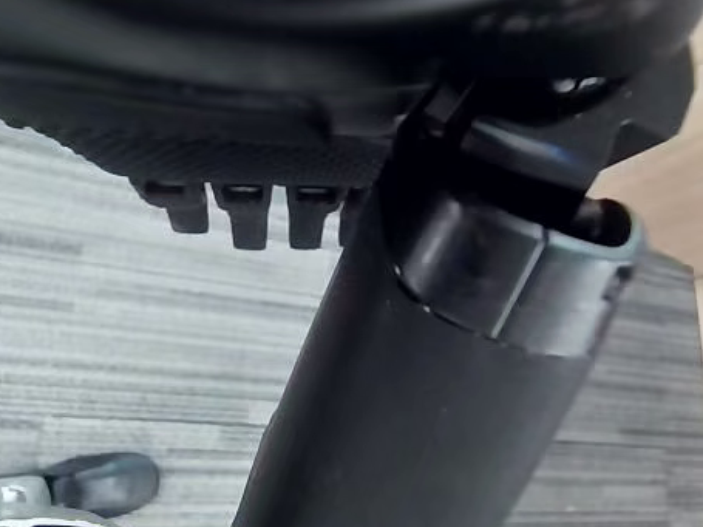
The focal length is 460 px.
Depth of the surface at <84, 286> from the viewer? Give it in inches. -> about 21.6 inches
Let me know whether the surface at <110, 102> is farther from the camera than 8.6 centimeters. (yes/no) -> no
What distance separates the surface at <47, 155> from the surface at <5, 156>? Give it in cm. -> about 4.5 centimeters
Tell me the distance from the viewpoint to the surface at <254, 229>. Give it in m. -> about 0.132 meters
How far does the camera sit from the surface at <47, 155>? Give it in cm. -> about 57.4 centimeters
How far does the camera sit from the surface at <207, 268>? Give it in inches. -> about 24.0 inches
